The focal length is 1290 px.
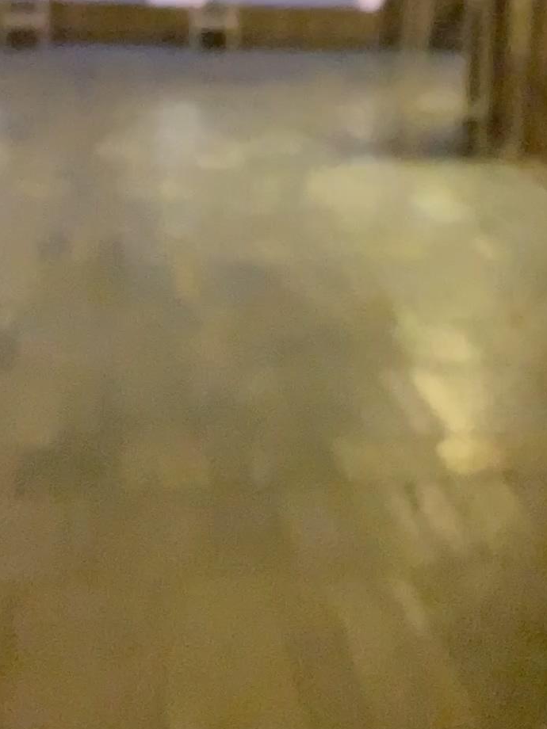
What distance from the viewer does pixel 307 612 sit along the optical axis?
2.69 metres

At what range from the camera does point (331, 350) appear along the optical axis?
4349 mm

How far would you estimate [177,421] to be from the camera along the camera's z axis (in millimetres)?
3690

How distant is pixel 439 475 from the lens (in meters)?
3.37

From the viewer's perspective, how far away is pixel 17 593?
8.95ft

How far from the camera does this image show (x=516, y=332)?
4599mm

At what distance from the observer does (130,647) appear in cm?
254

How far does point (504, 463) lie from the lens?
3458mm
